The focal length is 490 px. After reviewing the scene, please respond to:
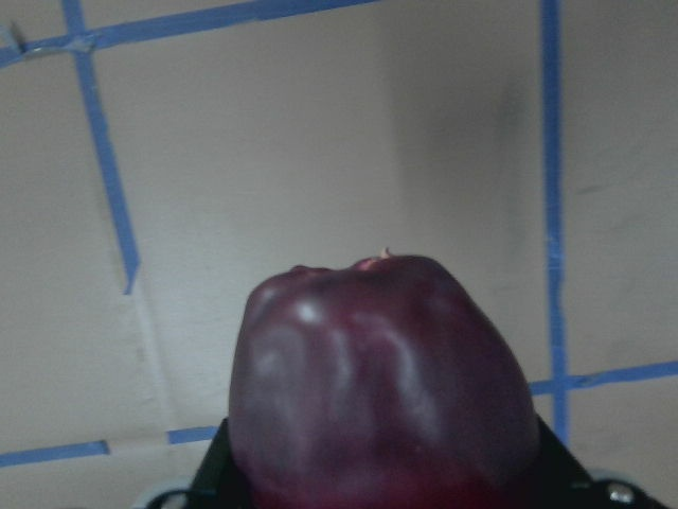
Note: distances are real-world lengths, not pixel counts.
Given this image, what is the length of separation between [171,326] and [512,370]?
0.694 ft

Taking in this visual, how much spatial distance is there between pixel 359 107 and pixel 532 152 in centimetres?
9.7

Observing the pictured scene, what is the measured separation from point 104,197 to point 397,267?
0.212 meters

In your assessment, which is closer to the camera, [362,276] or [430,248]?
[362,276]

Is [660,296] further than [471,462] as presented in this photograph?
Yes

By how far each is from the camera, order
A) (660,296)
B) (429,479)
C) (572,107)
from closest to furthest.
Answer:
(429,479) < (572,107) < (660,296)

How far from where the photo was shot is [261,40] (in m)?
0.255

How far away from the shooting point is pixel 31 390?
0.310 meters

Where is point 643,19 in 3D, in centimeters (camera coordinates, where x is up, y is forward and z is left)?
(12.0, 25.0, -15.5)

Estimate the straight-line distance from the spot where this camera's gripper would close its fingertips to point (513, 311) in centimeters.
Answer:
16.3

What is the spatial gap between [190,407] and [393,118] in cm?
21.6

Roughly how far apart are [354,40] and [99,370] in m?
0.246

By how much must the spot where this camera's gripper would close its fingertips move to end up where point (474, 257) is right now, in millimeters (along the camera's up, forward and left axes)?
(56, 124, -65)

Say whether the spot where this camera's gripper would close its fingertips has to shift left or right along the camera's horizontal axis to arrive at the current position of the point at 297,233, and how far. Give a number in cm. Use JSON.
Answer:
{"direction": "left", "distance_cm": 3.7}

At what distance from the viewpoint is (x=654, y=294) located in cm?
29.0

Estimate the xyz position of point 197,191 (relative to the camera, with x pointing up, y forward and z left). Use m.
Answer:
(0.035, 0.276, 0.080)

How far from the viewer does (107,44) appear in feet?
0.839

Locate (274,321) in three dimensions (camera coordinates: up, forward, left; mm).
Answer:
(-16, 119, 16)

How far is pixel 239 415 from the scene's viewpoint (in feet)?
0.393

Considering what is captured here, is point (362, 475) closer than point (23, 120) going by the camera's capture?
Yes

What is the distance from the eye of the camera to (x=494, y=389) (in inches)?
4.66

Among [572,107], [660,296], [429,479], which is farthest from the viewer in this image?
[660,296]

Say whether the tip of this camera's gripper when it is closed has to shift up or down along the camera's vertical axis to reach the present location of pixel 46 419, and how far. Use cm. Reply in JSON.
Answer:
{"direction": "down", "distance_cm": 4.8}

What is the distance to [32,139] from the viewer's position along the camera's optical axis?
269 mm

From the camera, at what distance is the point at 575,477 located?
0.112 metres

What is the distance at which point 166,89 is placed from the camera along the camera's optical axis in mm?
262
